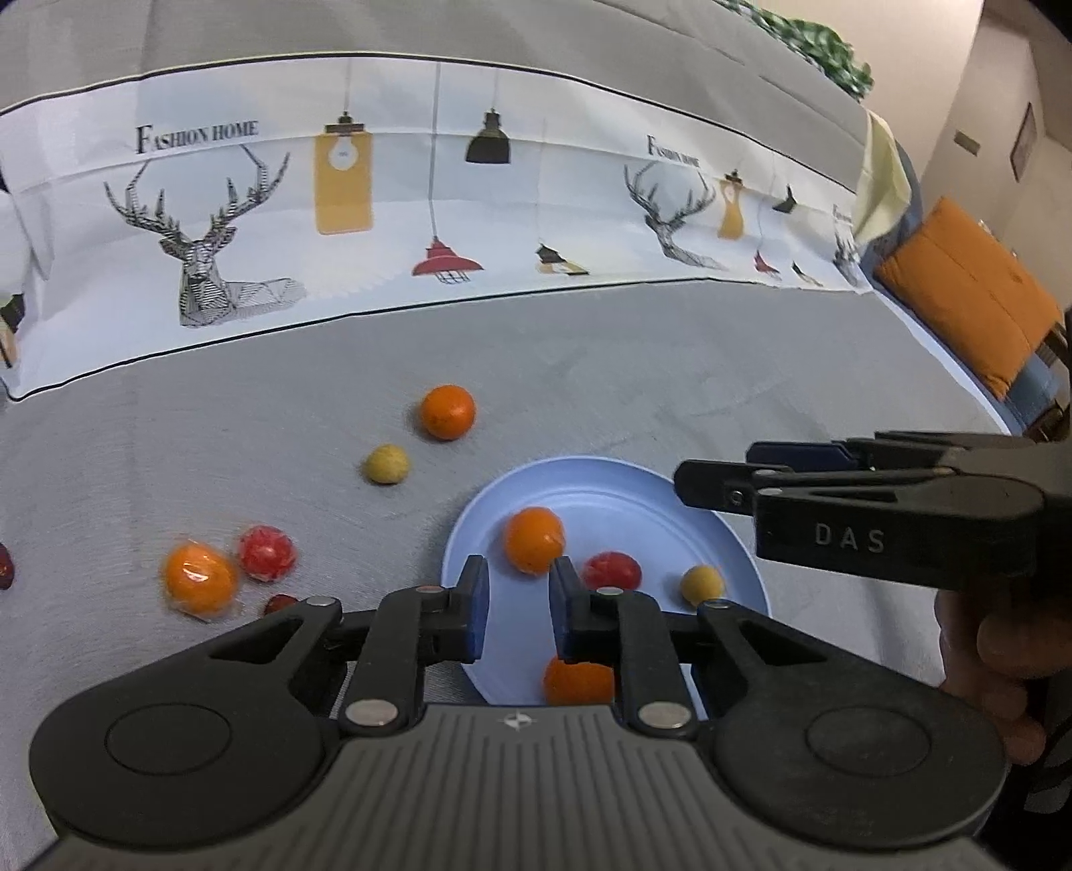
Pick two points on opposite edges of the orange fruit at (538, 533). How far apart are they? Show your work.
True span ≈ 3.7 cm
Opposite edges: (511, 563), (556, 514)
Apparent span = √((556 − 511)² + (563 − 514)²) = 67 px
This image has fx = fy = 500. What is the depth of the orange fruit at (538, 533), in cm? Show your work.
Distance from the camera = focal length × true span / apparent span = 500 × 3.7 / 67 = 27.6 cm
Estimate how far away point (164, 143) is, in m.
0.316
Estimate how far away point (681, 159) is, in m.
0.628
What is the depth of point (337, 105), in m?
0.395
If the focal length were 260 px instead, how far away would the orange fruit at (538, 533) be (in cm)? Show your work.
Distance from the camera = focal length × true span / apparent span = 260 × 3.7 / 67 = 14.4 cm
